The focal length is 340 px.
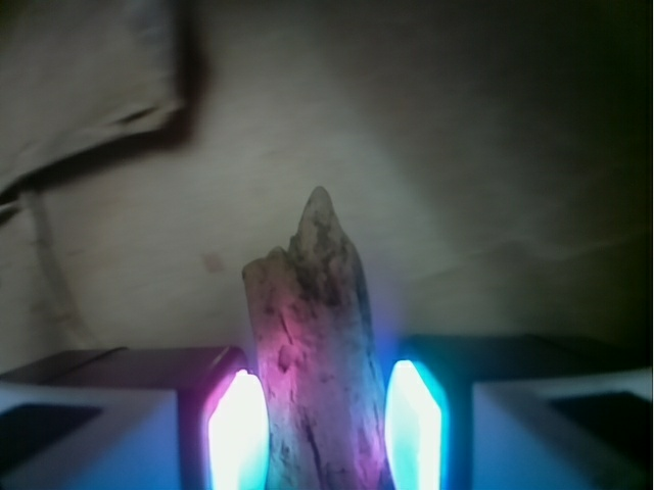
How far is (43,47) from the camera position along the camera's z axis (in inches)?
2.65

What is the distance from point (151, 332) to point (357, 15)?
7.4 centimetres

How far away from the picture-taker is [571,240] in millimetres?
60

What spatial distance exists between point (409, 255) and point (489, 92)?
0.035m

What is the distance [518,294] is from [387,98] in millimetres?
44

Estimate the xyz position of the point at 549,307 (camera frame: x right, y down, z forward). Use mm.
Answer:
(44, 11, 60)

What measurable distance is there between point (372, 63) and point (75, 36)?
0.210 ft

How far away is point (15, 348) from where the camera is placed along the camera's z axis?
6.7 centimetres

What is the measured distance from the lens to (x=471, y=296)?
61 mm

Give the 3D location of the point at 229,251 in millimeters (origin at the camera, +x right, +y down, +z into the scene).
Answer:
(-16, 0, 65)

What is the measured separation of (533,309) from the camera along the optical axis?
60 millimetres

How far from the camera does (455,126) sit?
62 mm

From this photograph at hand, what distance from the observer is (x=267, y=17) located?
6.5cm

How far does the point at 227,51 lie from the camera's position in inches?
2.56

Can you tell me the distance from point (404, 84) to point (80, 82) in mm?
66

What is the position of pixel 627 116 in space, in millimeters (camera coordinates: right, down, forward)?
(64, -27, 60)

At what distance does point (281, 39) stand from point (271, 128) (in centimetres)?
1.8

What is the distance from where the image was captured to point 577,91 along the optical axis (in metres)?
0.061
